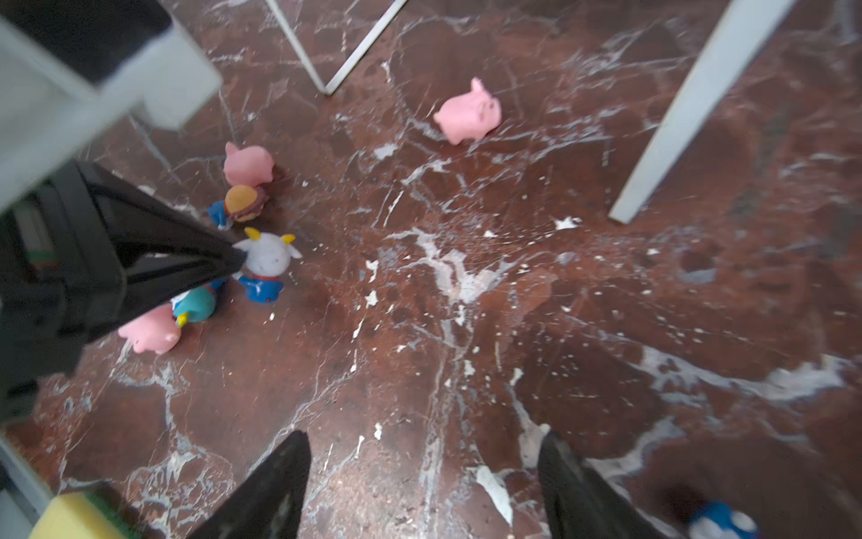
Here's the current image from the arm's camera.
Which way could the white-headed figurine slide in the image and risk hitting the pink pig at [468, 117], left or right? right
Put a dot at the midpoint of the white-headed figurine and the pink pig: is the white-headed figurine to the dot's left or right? left
